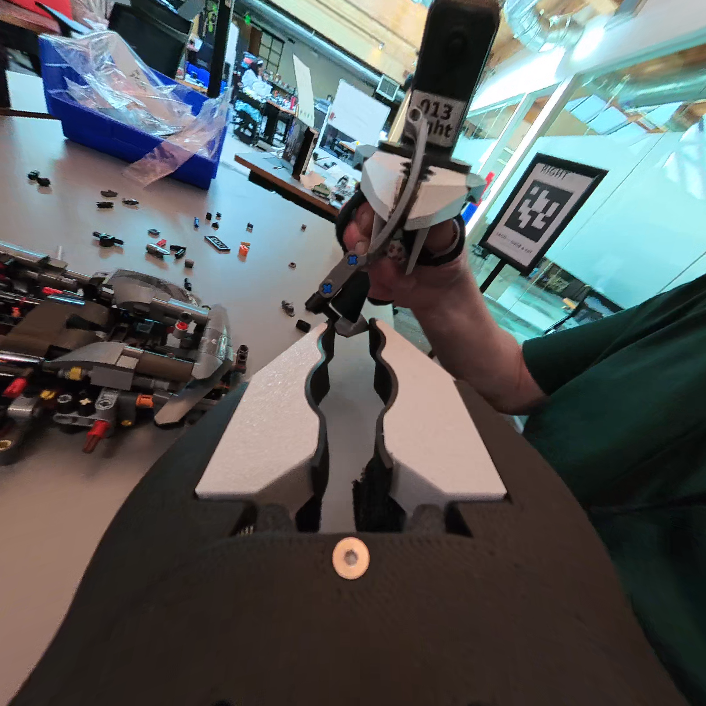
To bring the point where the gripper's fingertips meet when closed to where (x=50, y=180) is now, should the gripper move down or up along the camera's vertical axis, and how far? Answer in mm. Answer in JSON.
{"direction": "up", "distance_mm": 175}

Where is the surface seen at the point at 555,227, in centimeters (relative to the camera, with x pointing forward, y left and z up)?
(88.3, -60.4, 37.4)

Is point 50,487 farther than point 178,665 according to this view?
Yes

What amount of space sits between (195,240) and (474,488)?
0.41m

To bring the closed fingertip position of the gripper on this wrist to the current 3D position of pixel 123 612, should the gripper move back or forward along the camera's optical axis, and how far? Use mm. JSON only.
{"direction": "back", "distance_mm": 105}

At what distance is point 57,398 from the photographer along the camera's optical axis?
0.490ft

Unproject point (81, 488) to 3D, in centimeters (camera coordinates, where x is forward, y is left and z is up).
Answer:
(14.3, 13.1, -6.5)

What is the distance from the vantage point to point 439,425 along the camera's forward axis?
79 mm

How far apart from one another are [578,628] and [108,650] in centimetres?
6.5

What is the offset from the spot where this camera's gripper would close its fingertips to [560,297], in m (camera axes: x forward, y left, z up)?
(3.609, -2.630, 0.687)

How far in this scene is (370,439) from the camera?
24.8 centimetres

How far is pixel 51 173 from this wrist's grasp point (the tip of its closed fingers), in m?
0.43

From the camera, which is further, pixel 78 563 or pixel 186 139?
pixel 186 139

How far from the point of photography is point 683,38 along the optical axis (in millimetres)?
2037

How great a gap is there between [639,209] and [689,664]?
10.724 ft

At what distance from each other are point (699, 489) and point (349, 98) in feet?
19.88

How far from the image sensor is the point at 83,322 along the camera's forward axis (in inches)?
6.48

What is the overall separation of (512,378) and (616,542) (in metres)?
0.19

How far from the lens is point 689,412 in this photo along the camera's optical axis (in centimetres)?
23.8

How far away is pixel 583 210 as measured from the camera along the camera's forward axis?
2.65 metres

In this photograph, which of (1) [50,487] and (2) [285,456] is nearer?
(2) [285,456]

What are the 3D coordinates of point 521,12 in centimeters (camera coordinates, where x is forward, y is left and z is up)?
(302.6, -172.3, 347.7)

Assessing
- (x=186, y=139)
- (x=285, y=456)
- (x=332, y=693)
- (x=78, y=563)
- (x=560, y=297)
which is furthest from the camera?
(x=560, y=297)

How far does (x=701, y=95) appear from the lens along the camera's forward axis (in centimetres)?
251.2

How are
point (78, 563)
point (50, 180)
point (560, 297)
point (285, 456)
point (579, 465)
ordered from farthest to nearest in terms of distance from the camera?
point (560, 297) → point (50, 180) → point (579, 465) → point (78, 563) → point (285, 456)

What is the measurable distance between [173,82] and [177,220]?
0.43m

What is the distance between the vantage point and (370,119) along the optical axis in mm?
4764
